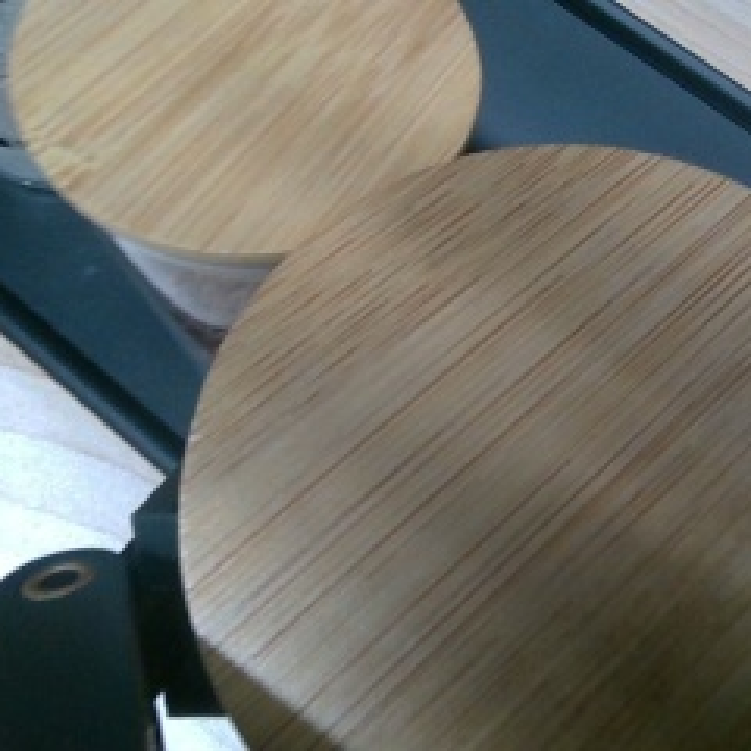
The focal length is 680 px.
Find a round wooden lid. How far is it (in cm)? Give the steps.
Position in the image: (220, 117)
Opposite edges: (23, 131), (467, 131)
Size in pixels = 467 - 23 = 444 px
Real size ≈ 6.2 cm
Depth = focal length × real size / size in pixels = 680 × 6.2 / 444 = 9.5 cm
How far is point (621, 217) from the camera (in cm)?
5.9
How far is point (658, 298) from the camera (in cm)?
5.6
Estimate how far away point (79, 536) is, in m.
0.169
